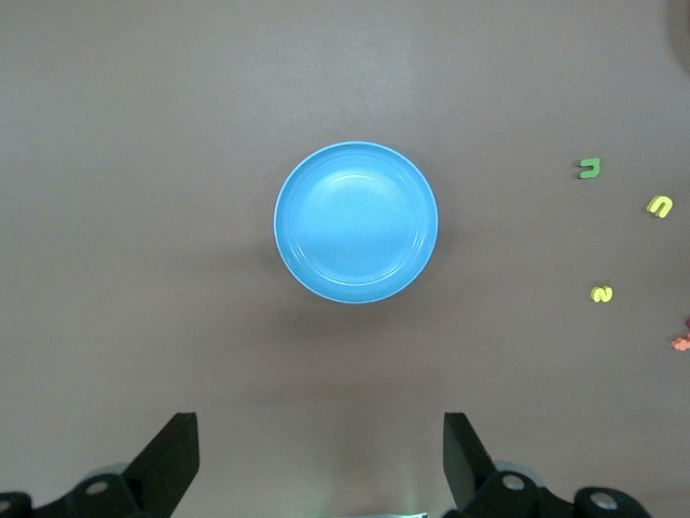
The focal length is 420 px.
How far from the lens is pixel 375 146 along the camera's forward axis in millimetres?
478

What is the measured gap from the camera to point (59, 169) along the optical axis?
0.502 meters

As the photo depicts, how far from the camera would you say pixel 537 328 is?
0.568 meters

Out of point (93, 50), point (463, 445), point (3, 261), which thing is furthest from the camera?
point (3, 261)

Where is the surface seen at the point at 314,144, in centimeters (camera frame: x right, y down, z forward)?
(-4.1, -14.3, 50.2)

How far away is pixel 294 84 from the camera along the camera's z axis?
485 mm

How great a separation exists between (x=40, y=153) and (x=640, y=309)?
79.5cm

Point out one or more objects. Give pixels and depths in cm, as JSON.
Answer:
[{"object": "blue plate", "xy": [356, 223], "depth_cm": 52.1}]

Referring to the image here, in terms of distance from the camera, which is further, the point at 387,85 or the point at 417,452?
the point at 417,452

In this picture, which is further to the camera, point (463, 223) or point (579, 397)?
point (579, 397)

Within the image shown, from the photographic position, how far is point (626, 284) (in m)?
0.555

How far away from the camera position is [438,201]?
1.713 ft

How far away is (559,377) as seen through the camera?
0.587 m

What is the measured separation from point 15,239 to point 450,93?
567 mm

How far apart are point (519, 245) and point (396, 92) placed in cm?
24.7

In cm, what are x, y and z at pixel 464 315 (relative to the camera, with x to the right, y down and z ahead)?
(15.5, 7.0, 56.1)

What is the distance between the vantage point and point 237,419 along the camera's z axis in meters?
0.592

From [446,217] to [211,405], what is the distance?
0.412 m
